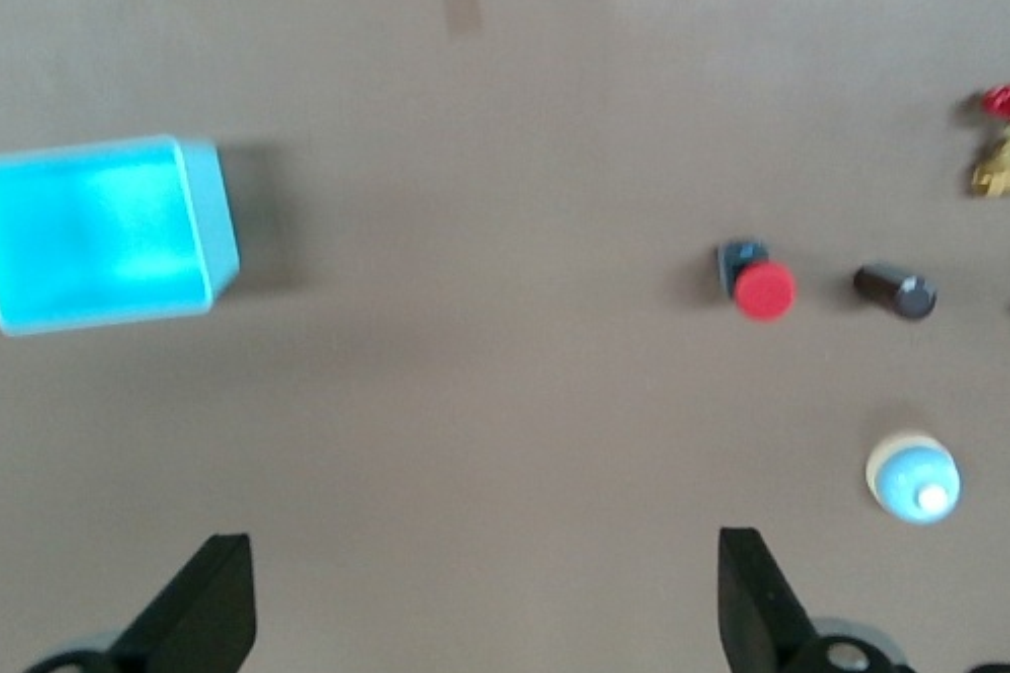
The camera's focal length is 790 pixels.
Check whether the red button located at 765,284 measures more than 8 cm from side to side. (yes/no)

No

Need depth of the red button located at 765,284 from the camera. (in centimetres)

Approx. 49.9 cm

